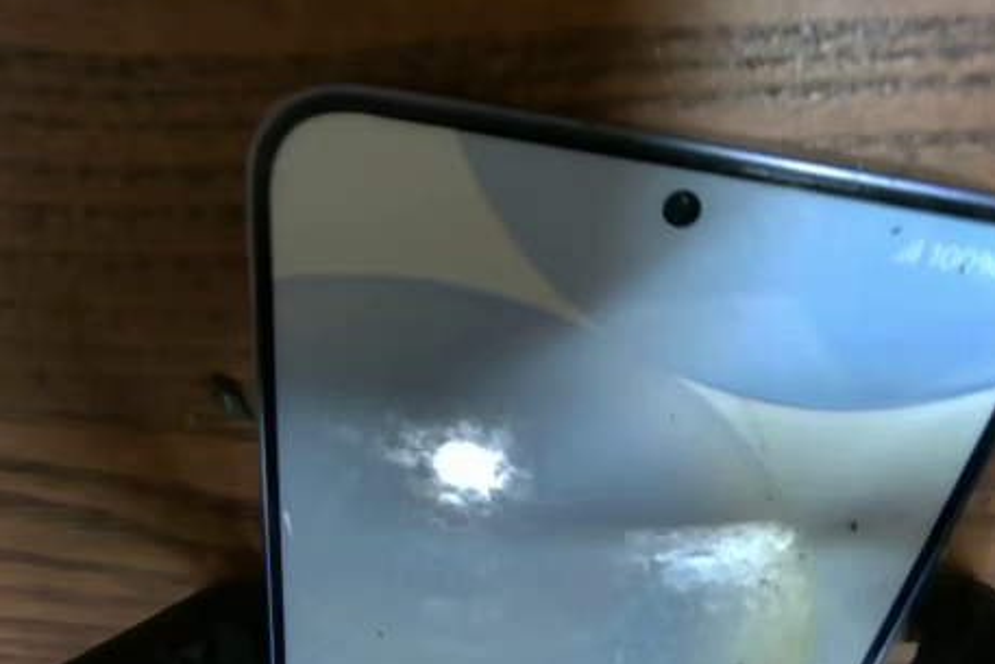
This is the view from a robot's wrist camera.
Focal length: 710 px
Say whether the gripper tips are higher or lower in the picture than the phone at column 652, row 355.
lower
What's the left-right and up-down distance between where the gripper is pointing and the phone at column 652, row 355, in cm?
right 0.9 centimeters, up 4.2 centimeters
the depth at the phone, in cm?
7.2 centimeters
